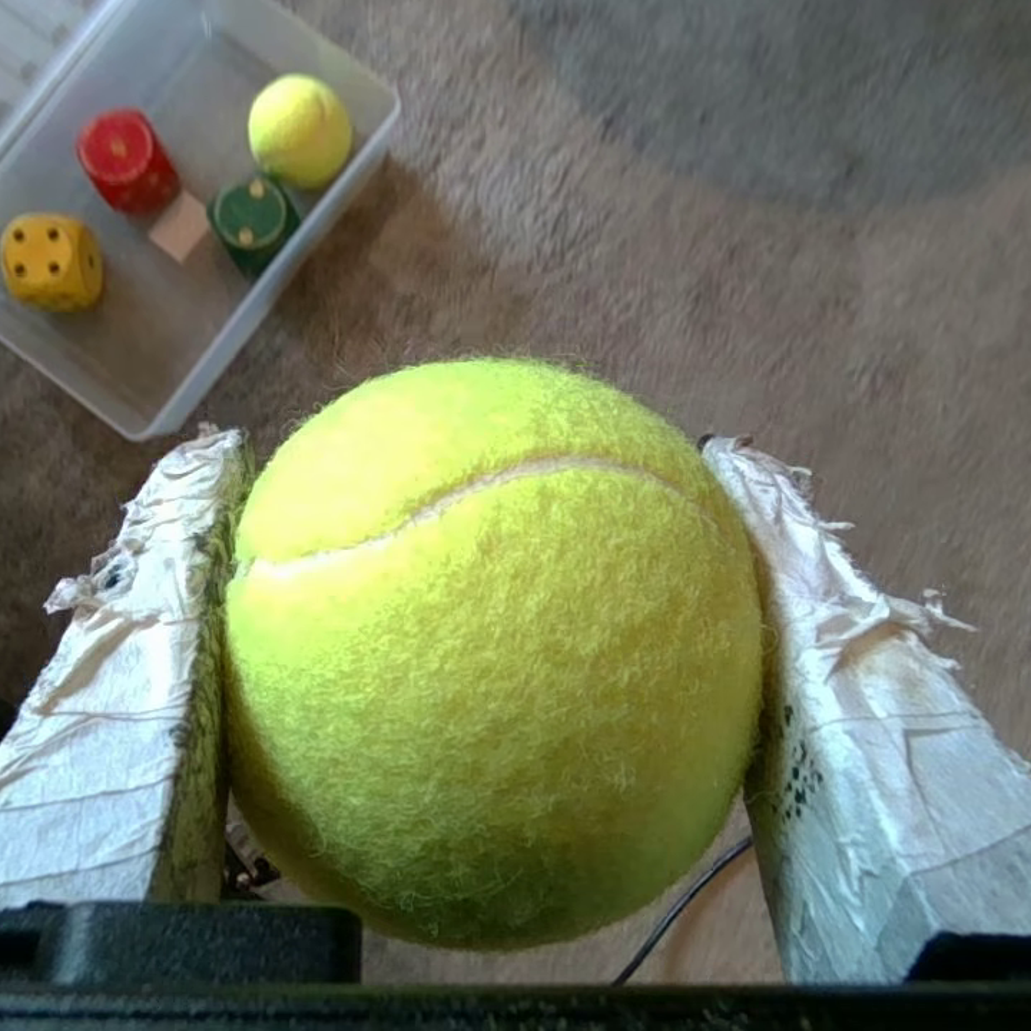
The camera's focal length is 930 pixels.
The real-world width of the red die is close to 5 cm.
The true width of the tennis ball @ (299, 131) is 7 cm.
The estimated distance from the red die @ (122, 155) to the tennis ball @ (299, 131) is 12 cm.
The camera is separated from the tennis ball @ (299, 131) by 58 cm.
